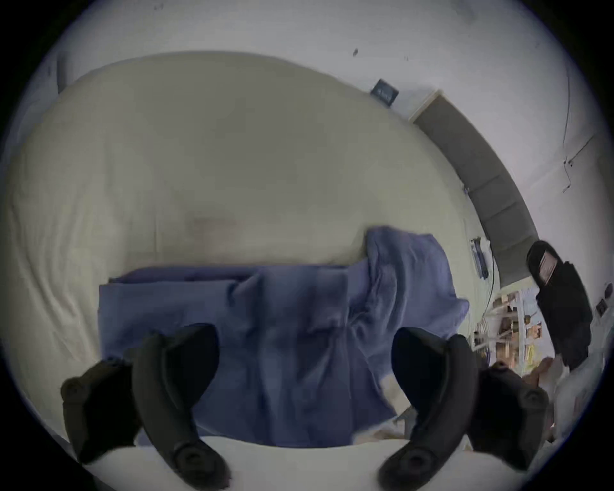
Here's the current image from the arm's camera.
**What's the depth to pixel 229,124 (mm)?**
It's about 176 mm away.

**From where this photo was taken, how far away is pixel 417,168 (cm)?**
I'd estimate 41.6 cm.

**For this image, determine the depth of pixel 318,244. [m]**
Its depth is about 0.174 m.

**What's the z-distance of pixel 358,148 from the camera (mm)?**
About 289 mm.

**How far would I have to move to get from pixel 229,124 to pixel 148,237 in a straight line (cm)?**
~16.2 cm

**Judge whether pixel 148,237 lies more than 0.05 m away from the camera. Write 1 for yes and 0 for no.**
1

